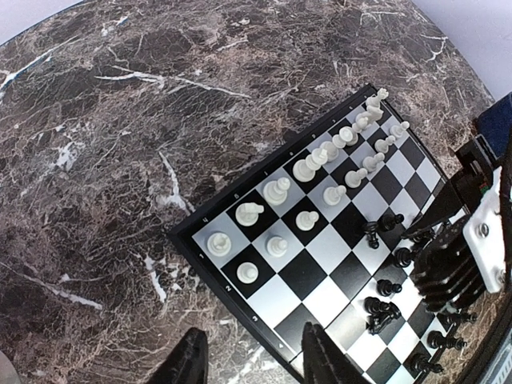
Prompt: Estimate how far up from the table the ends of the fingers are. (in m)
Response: To bring its tips level with the table, the hand must descend 0.126 metres.

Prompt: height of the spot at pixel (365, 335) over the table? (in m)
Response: Measured up from the table, the spot at pixel (365, 335) is at 0.017 metres.

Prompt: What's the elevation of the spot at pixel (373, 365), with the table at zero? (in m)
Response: The spot at pixel (373, 365) is 0.017 metres above the table.

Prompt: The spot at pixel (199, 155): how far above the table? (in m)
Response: The spot at pixel (199, 155) is 0.000 metres above the table.

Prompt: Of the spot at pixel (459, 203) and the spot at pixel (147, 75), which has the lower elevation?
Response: The one that's lower is the spot at pixel (147, 75).

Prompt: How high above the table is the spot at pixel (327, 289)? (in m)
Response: Relative to the table, the height of the spot at pixel (327, 289) is 0.017 metres.

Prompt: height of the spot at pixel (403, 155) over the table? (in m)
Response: Relative to the table, the height of the spot at pixel (403, 155) is 0.017 metres.

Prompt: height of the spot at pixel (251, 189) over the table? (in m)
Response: The spot at pixel (251, 189) is 0.017 metres above the table.

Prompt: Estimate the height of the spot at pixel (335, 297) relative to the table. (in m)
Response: Relative to the table, the height of the spot at pixel (335, 297) is 0.017 metres.

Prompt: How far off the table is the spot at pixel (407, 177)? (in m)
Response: Measured up from the table, the spot at pixel (407, 177) is at 0.017 metres.

